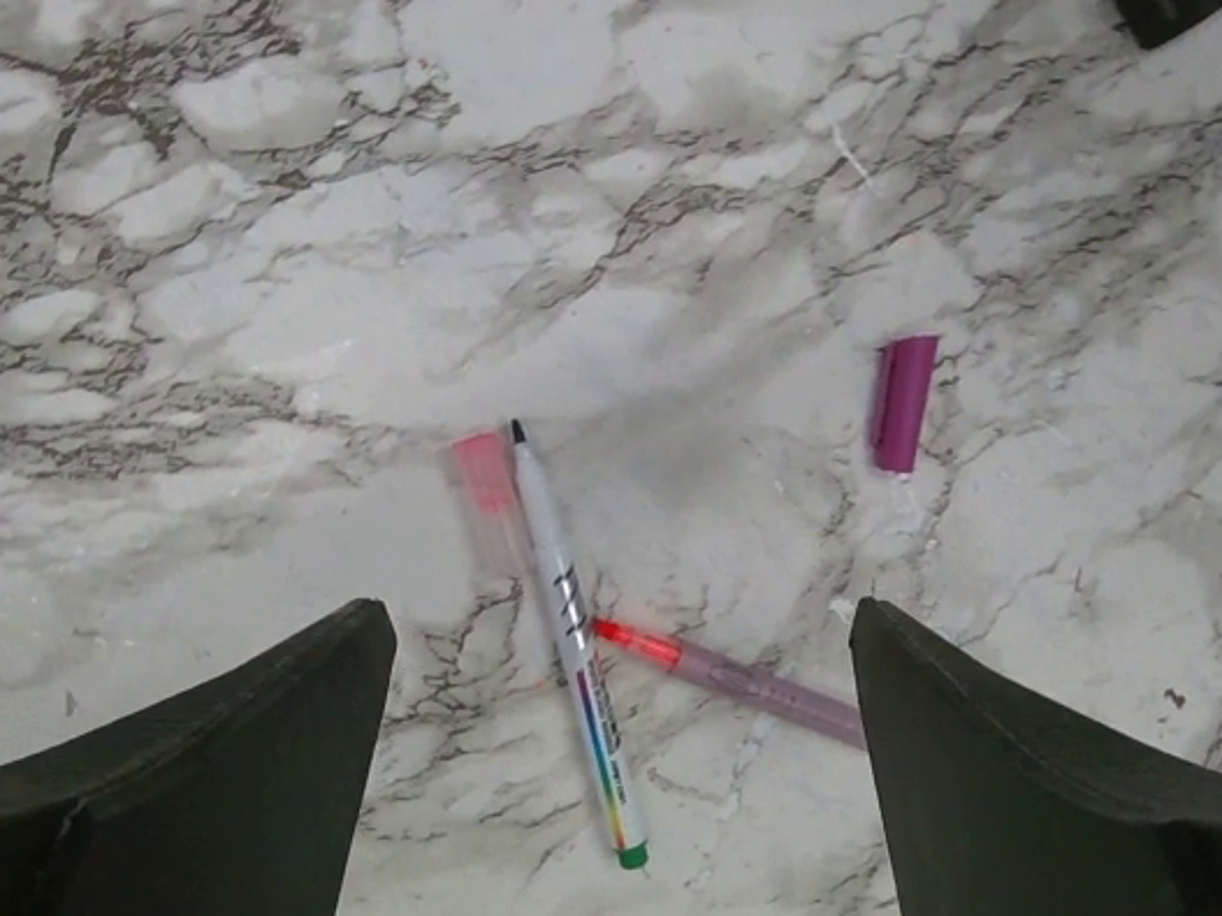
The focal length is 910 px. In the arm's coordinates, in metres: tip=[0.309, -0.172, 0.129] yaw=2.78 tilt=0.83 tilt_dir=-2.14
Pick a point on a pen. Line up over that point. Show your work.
Pen: at (555, 573)
Where the gripper would land: (551, 547)
Gap right in the image: about 0.001 m
Gap up in the image: about -0.007 m
Image right, in the arm's axes = (cos(yaw), sin(yaw)) = (cos(2.78), sin(2.78)) = (-0.935, 0.354)
Image up, in the arm's axes = (-sin(yaw), cos(yaw)) = (-0.354, -0.935)
Move = gap right * image right + gap up * image up = 0.001 * (-0.935, 0.354) + (-0.007) * (-0.354, -0.935) = (0.002, 0.007) m
Goal = tip + move = (0.309, -0.172) + (0.002, 0.007) = (0.311, -0.165) m
Distance to move = sqrt(0.002^2 + 0.007^2) = 0.007 m
Lined up before moving (within 0.02 m)? 0.007 < 0.02, so yes
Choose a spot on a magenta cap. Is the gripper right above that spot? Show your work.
Magenta cap: at (905, 367)
Where the gripper would land: (551, 547)
Gap right in the image: about 0.106 m
Gap up in the image: about 0.052 m
Image right, in the arm's axes = (cos(yaw), sin(yaw)) = (cos(2.78), sin(2.78)) = (-0.935, 0.354)
Image up, in the arm's axes = (-sin(yaw), cos(yaw)) = (-0.354, -0.935)
Move = gap right * image right + gap up * image up = 0.106 * (-0.935, 0.354) + 0.052 * (-0.354, -0.935) = (-0.118, -0.011) m
Goal = tip + move = (0.309, -0.172) + (-0.118, -0.011) = (0.191, -0.183) m
Distance to move = sqrt((-0.118)^2 + (-0.011)^2) = 0.119 m
Lined up (within 0.02 m)? 0.119 >= 0.02, so no
